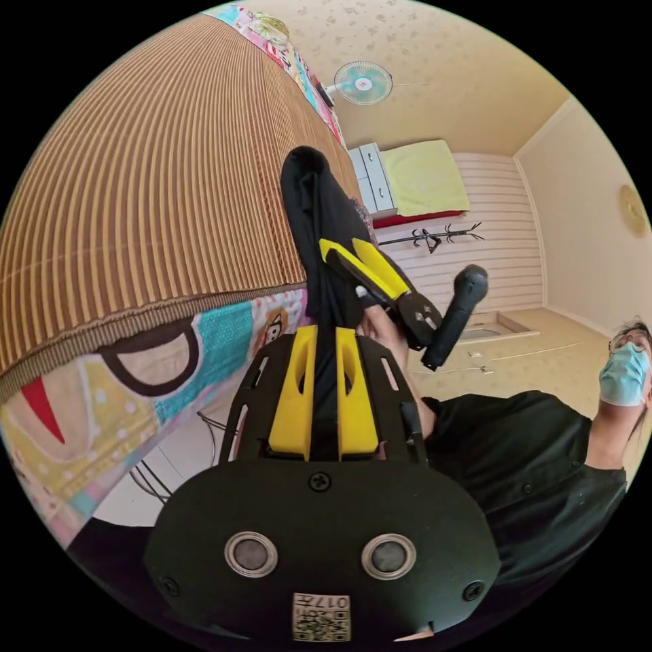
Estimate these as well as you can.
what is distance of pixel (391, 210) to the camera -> 205.2cm
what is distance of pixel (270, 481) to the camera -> 4.5cm
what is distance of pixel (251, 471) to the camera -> 4.7cm
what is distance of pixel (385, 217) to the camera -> 225.7cm
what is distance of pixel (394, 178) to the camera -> 186.4cm
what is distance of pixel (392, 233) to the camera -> 247.3cm
